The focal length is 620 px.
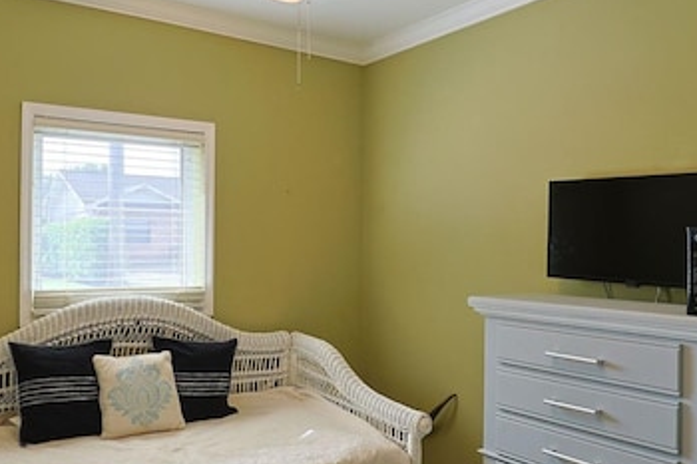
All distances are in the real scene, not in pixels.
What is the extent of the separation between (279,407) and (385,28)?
2.08 m

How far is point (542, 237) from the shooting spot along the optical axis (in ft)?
9.58

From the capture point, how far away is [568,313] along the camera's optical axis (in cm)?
225

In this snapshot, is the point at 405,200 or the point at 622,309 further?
the point at 405,200

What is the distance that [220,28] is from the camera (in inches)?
126

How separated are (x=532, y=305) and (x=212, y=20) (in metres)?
2.07

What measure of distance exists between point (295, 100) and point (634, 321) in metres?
2.12

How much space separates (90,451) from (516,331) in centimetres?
165

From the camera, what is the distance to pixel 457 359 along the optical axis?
10.7 ft

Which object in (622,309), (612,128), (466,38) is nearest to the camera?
(622,309)

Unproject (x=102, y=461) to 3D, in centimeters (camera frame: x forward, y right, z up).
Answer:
(217, -90, -84)

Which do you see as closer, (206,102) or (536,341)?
(536,341)

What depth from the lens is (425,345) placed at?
3419mm

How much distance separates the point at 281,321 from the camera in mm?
3453

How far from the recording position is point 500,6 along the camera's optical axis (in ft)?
10.1

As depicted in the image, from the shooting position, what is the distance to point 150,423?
2.50m

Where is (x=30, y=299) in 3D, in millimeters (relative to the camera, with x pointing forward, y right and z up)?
(2604, -1422, -306)

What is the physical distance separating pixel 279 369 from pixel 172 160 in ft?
4.03

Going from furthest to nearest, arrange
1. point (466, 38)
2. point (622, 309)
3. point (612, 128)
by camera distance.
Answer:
point (466, 38), point (612, 128), point (622, 309)

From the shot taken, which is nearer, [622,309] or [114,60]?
[622,309]

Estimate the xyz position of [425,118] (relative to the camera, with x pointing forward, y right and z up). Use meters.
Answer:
(3.46, 0.39, 0.61)

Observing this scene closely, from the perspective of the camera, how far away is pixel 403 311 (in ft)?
11.6

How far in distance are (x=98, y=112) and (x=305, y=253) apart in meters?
1.39
